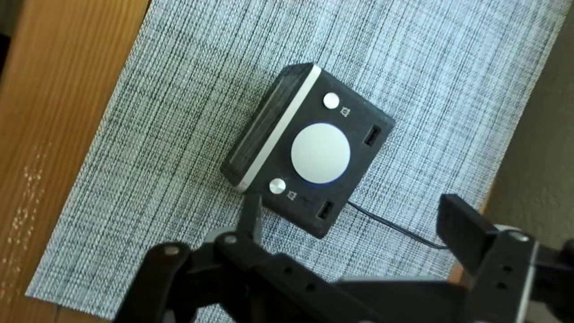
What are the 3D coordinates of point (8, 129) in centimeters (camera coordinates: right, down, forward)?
(-20.2, -2.4, 23.7)

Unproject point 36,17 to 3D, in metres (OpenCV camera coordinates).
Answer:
(-0.179, -0.103, 0.234)

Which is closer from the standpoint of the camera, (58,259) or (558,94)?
(58,259)

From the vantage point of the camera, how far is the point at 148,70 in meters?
0.246

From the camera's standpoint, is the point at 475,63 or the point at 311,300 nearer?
the point at 311,300

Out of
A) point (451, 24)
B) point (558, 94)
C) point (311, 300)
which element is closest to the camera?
point (311, 300)

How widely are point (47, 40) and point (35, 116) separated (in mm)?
55

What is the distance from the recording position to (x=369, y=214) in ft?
0.934

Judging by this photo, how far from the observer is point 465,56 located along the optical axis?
0.937 feet

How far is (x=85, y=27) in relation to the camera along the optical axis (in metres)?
0.238

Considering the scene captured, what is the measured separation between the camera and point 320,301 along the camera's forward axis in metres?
0.077

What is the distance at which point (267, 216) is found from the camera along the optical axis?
27.1 cm

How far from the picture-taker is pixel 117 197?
0.252m

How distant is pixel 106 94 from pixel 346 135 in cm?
18.2

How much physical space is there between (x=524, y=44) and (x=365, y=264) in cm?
24.1

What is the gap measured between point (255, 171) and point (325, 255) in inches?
5.35

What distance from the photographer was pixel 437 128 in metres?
0.288
